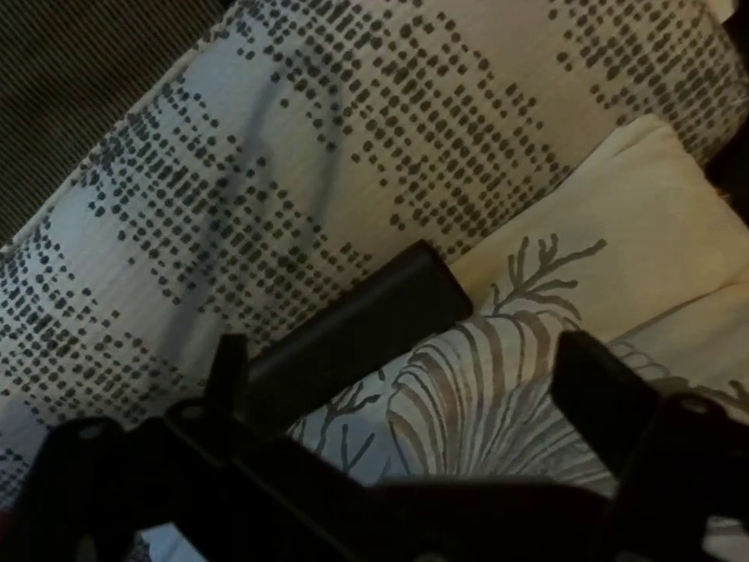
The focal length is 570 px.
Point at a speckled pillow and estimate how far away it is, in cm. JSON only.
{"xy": [360, 126], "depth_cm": 29.9}
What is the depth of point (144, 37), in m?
0.440
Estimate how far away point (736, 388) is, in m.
0.236
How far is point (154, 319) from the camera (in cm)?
32.8
